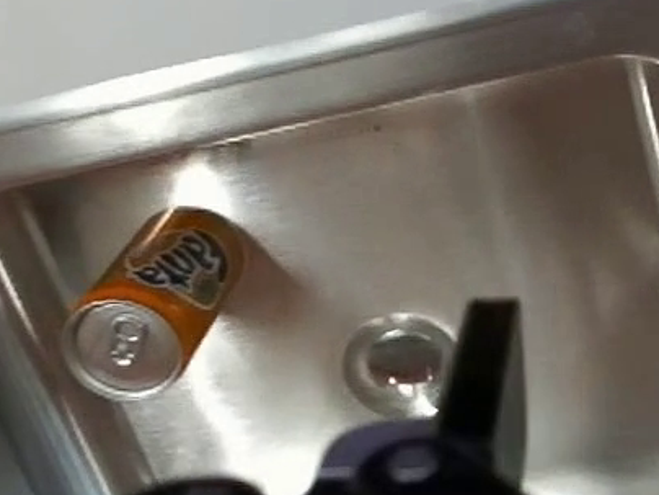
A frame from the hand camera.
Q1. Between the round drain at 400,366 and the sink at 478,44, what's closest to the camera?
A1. the sink

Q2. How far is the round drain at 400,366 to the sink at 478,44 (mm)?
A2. 264 mm

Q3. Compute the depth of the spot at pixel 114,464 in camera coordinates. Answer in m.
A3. 0.724 m

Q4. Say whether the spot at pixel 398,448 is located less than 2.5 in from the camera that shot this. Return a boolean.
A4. false

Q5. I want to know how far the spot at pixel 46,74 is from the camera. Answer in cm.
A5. 52.9 cm

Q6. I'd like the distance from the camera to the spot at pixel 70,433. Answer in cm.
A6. 71.6 cm

